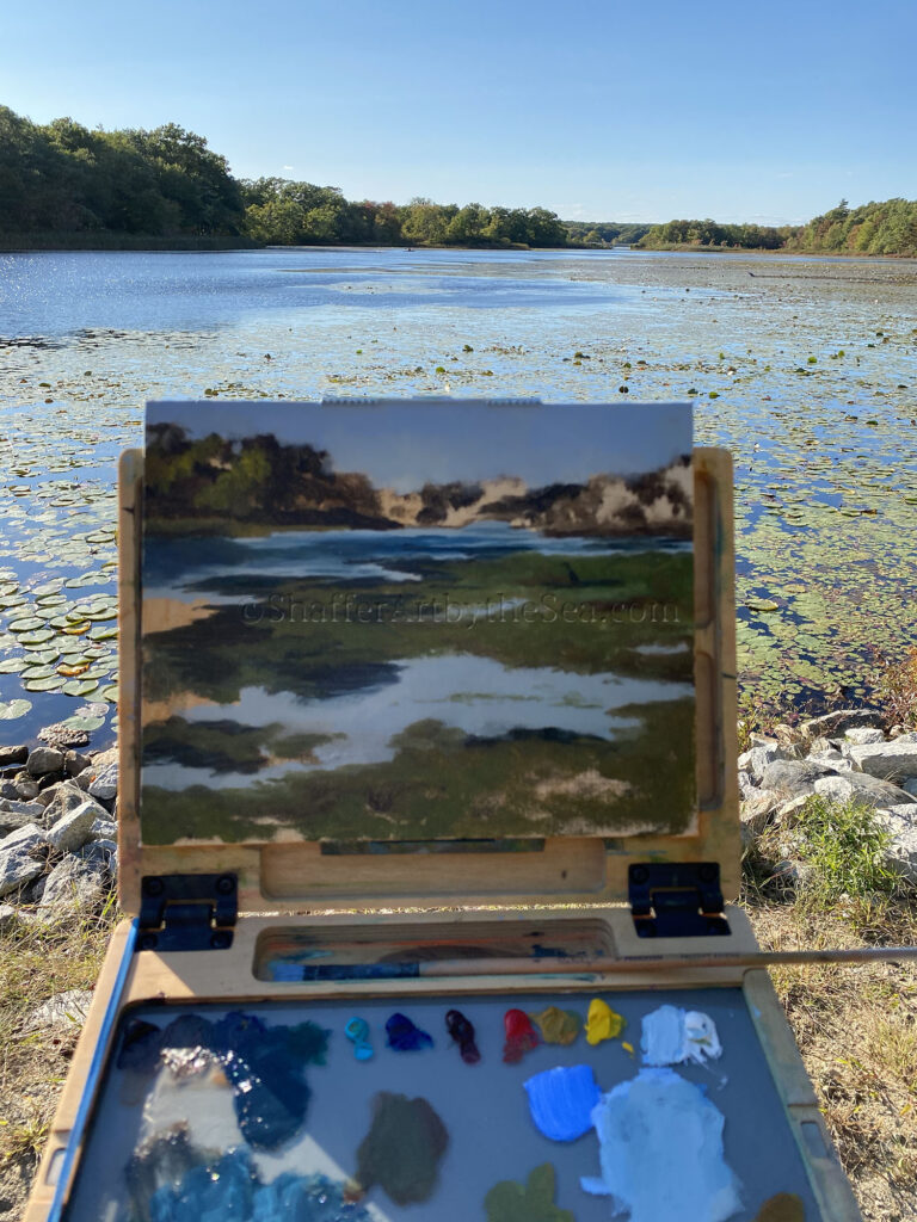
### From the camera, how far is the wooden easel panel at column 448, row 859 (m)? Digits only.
0.573

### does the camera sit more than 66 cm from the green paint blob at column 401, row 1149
No.

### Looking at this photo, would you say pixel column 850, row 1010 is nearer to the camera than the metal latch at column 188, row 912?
No.

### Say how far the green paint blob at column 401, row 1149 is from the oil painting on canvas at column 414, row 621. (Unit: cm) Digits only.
23.1

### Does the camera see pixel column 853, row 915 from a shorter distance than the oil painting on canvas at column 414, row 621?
No.

